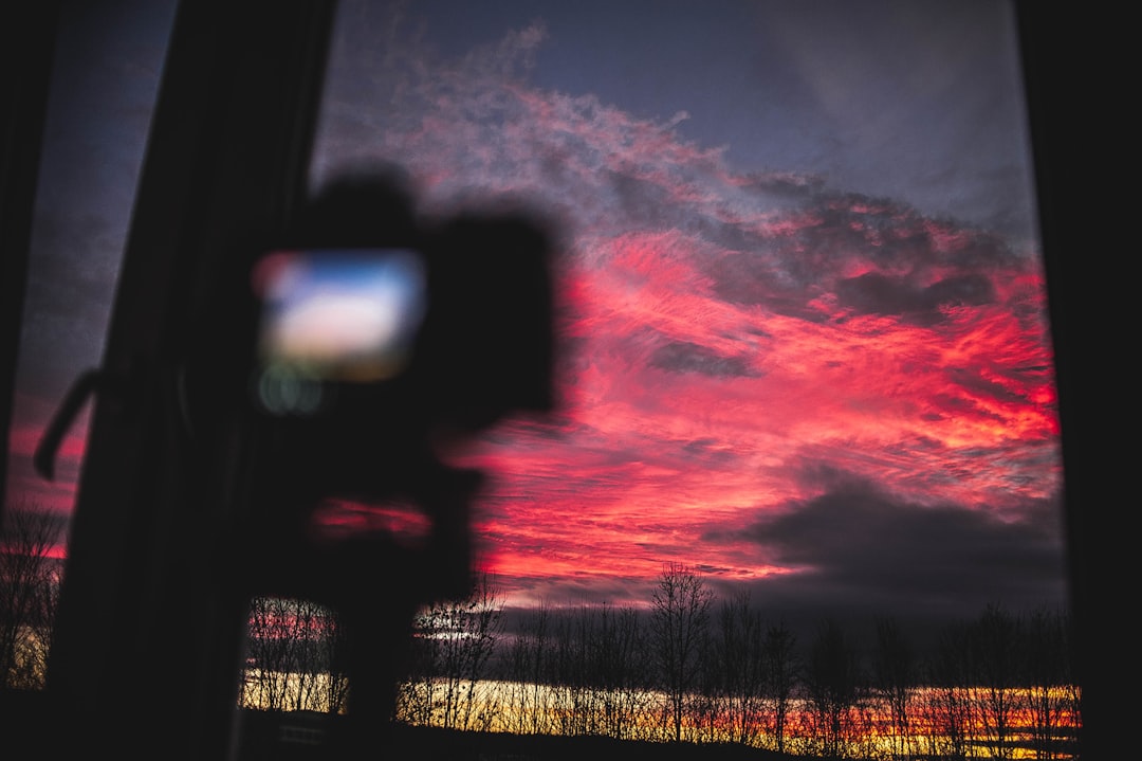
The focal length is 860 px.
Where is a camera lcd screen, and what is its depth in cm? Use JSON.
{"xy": [341, 311], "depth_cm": 35.4}
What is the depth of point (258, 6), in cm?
36.0
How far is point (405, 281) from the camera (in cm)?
35.0
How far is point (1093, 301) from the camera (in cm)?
26.8
